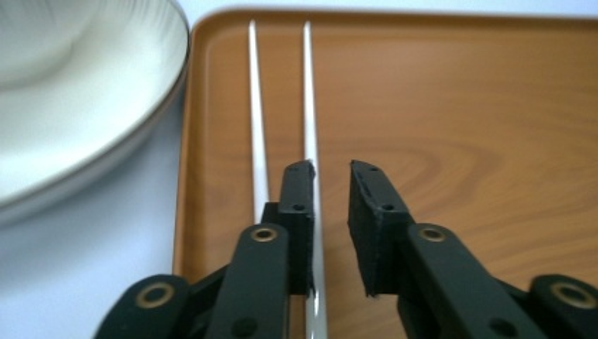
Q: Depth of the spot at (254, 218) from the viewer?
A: approximately 4.9 inches
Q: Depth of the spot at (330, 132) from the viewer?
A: approximately 6.2 inches
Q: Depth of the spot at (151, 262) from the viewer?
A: approximately 4.5 inches
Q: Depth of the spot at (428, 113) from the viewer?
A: approximately 6.9 inches
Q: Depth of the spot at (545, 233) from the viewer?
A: approximately 5.4 inches
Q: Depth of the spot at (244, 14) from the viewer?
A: approximately 7.8 inches
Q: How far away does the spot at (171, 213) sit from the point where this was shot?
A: approximately 4.9 inches
